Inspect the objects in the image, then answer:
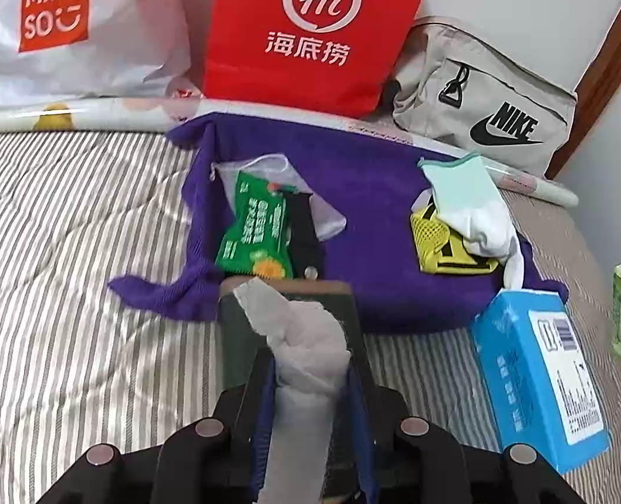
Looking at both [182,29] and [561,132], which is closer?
[182,29]

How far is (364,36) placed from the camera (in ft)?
1.202

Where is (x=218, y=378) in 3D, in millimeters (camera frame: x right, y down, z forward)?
(-59, 81, 216)

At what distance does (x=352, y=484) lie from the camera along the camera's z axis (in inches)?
5.52

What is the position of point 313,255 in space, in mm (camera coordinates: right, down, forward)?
(2, 3, 286)

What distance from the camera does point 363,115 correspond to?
46.4cm

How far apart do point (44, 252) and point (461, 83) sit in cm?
50.4

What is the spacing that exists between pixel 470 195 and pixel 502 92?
235 millimetres

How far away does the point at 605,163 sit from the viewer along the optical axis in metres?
0.553

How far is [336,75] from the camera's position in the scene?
40.5cm

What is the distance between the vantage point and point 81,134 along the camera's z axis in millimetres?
320

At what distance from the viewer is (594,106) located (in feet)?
1.791

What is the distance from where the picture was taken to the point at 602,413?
28.2 cm

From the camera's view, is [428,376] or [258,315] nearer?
[258,315]

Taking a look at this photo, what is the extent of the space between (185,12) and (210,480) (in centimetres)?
45.2

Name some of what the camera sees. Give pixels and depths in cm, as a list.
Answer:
- red paper bag (315, 12): 33.6 cm
- grey Nike bag (485, 105): 42.7 cm
- purple towel (374, 206): 36.0 cm
- crumpled white tissue (300, 347): 11.2 cm
- green snack packet (253, 229): 27.9 cm

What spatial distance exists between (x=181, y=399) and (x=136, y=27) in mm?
330

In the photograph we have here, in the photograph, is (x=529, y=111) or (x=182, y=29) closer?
(x=182, y=29)
